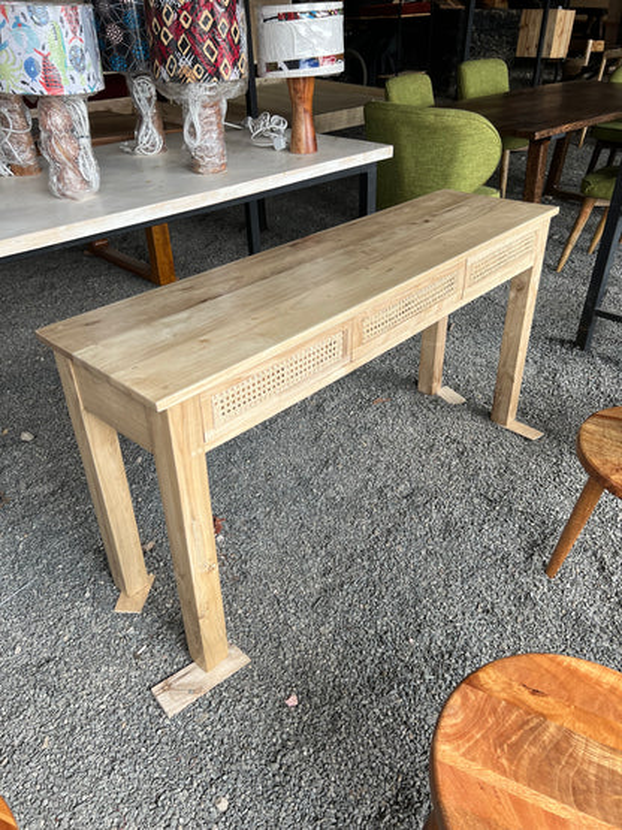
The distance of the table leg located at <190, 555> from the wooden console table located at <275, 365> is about 0.49 meters.
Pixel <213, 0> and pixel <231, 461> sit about 1.42 meters from each other.
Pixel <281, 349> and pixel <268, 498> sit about 0.91 meters from each other.
